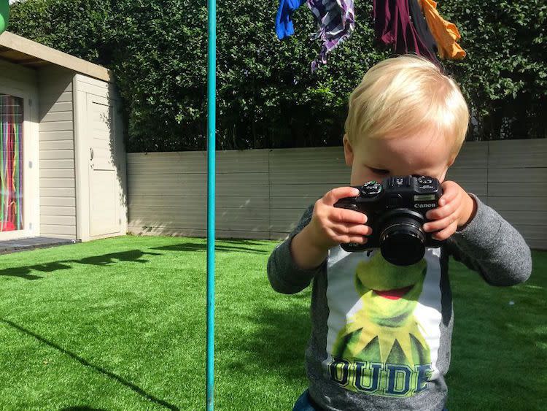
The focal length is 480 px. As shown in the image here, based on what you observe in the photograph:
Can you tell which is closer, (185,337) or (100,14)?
(185,337)

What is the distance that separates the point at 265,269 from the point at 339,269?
4.69 m

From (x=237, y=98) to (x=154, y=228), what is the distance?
10.6ft

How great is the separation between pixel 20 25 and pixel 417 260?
13.8 metres

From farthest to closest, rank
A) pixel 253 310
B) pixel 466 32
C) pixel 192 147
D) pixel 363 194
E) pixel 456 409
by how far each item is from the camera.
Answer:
1. pixel 192 147
2. pixel 466 32
3. pixel 253 310
4. pixel 456 409
5. pixel 363 194

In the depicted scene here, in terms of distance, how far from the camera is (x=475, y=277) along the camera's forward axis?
5258 mm

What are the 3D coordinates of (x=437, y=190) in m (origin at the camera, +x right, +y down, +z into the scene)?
(0.30, -0.03, 0.89)

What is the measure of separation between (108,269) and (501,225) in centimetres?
532

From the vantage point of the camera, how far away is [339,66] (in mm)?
8172

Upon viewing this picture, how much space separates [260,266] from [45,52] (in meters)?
5.34

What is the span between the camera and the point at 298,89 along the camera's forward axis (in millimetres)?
8492

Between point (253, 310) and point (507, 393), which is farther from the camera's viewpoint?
point (253, 310)

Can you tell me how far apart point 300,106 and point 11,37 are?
15.5ft

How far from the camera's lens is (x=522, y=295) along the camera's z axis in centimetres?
445

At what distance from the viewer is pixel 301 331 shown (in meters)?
3.45

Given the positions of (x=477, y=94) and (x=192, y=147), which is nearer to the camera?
(x=477, y=94)

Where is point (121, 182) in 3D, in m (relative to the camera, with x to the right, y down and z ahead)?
(-3.13, -0.48, 9.92)

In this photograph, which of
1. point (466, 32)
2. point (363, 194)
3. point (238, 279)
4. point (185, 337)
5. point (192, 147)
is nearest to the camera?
point (363, 194)

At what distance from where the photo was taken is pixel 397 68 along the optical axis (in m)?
1.09

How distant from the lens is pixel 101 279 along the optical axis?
202 inches

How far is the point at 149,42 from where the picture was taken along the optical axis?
9.45 meters

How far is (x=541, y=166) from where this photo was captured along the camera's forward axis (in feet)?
25.2

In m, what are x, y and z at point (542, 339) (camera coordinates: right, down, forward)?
(1.82, 0.91, 3.26)
